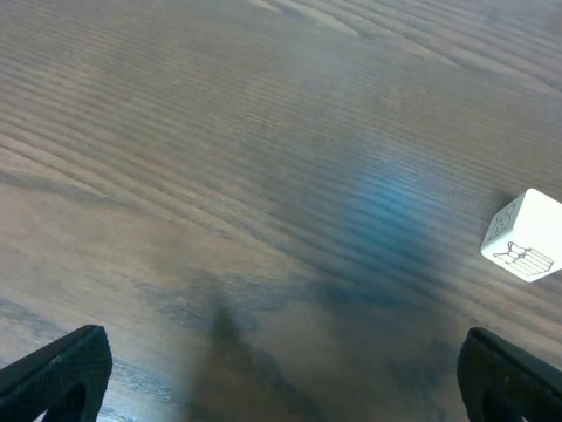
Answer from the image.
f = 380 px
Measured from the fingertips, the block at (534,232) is fifteen centimetres away.
